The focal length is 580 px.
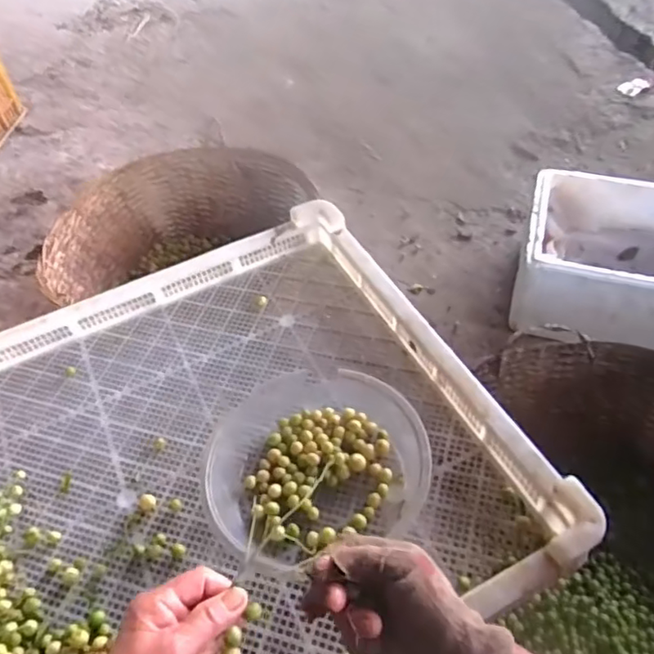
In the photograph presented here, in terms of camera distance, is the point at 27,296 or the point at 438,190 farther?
the point at 438,190

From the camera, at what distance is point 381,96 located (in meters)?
2.55

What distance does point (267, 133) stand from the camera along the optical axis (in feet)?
7.43

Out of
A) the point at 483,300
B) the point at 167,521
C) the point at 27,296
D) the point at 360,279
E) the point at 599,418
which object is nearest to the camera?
the point at 167,521

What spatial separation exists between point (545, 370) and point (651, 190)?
2.135 ft

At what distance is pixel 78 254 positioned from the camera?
1.35 meters

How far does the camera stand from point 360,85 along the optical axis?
8.695 ft

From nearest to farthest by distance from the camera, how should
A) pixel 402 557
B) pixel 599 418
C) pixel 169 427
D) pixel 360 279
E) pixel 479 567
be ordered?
pixel 402 557 → pixel 479 567 → pixel 169 427 → pixel 360 279 → pixel 599 418

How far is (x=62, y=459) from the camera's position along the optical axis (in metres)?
0.77

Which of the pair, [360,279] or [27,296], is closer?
[360,279]

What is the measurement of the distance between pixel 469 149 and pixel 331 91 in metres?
0.84

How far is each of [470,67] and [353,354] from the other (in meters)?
2.24

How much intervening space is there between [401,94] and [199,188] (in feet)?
4.51

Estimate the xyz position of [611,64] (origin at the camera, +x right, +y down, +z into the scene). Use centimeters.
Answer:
(111.8, -103.5, 226.8)

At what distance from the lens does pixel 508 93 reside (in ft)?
7.67

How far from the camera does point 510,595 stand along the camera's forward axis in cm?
55.7

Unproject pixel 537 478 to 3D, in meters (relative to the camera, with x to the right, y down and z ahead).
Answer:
(0.226, 0.163, 0.624)

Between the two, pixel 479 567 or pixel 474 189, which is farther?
pixel 474 189

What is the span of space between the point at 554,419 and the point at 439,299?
0.45 metres

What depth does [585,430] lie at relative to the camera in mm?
1177

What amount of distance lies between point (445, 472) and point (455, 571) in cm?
11.6

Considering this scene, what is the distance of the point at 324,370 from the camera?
81.3 centimetres

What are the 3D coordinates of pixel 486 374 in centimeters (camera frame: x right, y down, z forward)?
(26.9, 8.1, 98.2)
